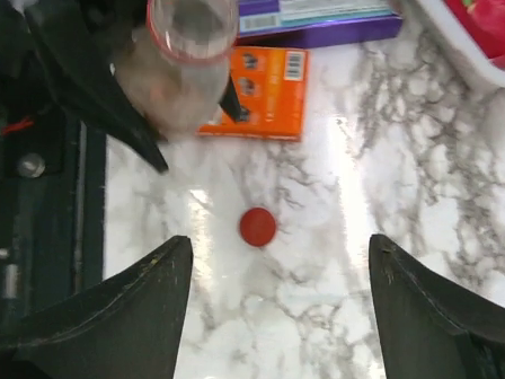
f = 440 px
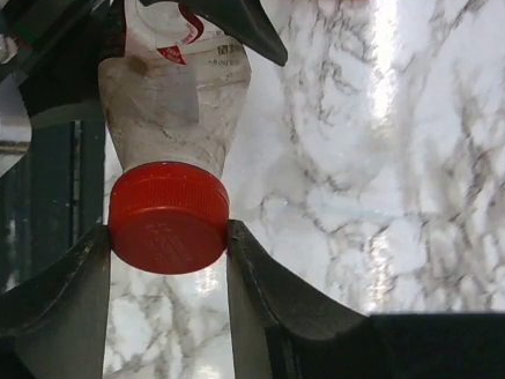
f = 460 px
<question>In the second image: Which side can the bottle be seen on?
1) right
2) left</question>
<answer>2</answer>
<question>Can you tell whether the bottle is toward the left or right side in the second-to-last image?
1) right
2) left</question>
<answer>2</answer>
